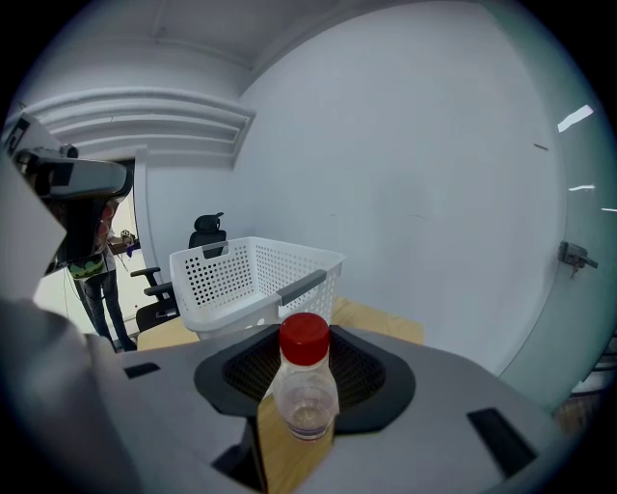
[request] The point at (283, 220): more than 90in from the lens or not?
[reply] No.
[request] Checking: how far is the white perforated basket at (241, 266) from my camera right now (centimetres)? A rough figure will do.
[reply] Around 47cm.
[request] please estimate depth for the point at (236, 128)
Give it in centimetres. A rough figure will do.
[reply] Around 121cm.
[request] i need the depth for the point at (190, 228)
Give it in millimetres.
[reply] Around 1244mm.
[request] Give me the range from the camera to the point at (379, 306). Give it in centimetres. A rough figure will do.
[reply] Around 75cm.
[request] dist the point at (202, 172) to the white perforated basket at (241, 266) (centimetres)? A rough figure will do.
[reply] Around 144cm.
